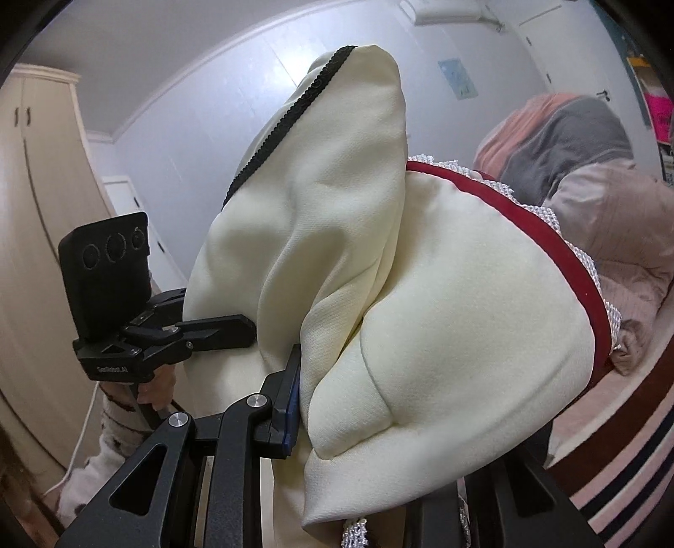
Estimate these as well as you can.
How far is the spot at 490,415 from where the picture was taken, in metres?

0.071 m

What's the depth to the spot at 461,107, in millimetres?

1697 mm

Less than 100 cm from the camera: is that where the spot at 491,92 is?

no

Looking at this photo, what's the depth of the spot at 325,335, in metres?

0.098 m

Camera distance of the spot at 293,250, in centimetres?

10.2 cm

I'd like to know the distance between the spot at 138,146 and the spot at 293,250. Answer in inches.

91.2 in

